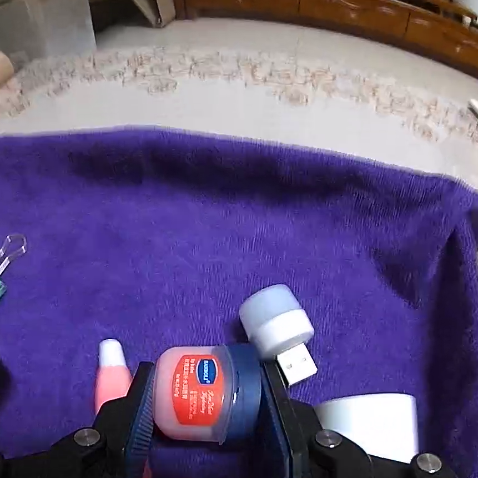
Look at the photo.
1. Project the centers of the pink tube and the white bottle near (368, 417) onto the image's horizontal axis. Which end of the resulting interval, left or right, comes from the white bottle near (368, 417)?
right
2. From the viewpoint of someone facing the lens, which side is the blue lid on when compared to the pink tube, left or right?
left
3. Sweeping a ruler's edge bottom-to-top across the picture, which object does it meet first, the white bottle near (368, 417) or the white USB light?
the white bottle
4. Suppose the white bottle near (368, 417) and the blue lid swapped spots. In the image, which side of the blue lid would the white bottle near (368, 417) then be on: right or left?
left
